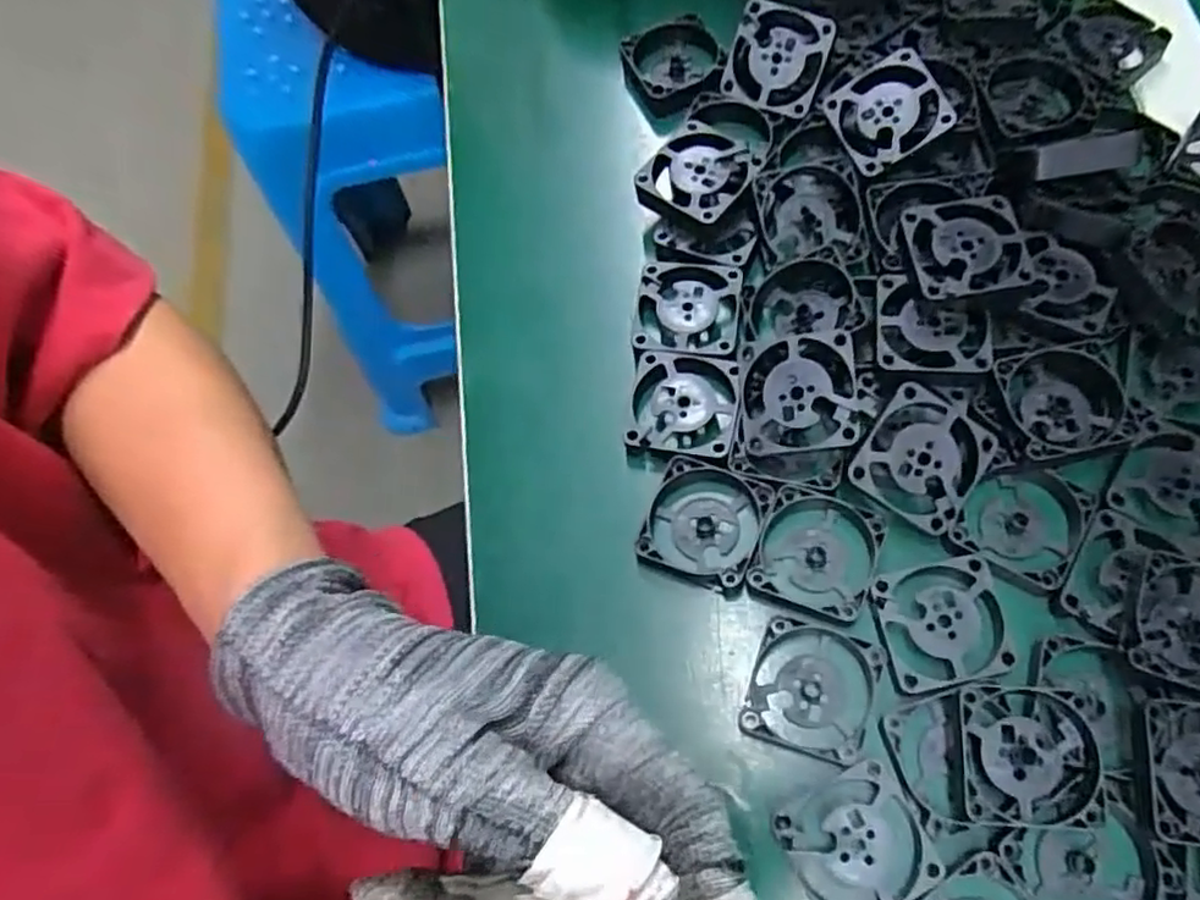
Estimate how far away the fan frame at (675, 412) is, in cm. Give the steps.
Endpoints: (632, 399), (737, 411)
True size: about 4.0 cm
Apparent size = sqrt((737 - 632)^2 + (411 - 399)^2) = 106 px
Focal length: about 760 px
Distance = focal length * true size / apparent size = 760 * 4.0 / 106 = 28.7 cm
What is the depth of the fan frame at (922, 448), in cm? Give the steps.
Endpoints: (961, 401), (893, 512)
True size: about 4.4 cm
Apparent size = sqrt((961 - 893)^2 + (512 - 401)^2) = 130 px
Distance = focal length * true size / apparent size = 760 * 4.4 / 130 = 25.7 cm
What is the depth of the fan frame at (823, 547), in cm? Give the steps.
Endpoints: (761, 533), (874, 576)
True size: about 4.2 cm
Apparent size = sqrt((874 - 761)^2 + (576 - 533)^2) = 121 px
Distance = focal length * true size / apparent size = 760 * 4.2 / 121 = 26.4 cm
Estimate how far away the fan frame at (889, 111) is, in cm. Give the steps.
Endpoints: (841, 142), (936, 81)
True size: about 4.4 cm
Apparent size = sqrt((936 - 841)^2 + (142 - 81)^2) = 113 px
Distance = focal length * true size / apparent size = 760 * 4.4 / 113 = 29.6 cm
